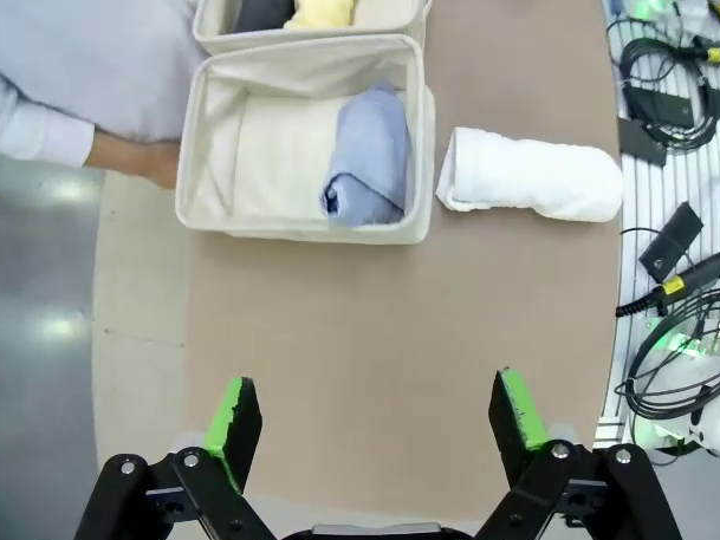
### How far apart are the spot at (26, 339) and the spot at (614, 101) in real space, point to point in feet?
About 8.2 ft.

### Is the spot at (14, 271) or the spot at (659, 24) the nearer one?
The spot at (659, 24) is nearer the lens.

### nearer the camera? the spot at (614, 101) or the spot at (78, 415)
The spot at (614, 101) is nearer the lens.

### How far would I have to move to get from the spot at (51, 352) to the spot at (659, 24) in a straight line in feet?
The distance is about 8.3 ft.

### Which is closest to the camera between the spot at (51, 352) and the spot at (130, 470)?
The spot at (130, 470), I think.

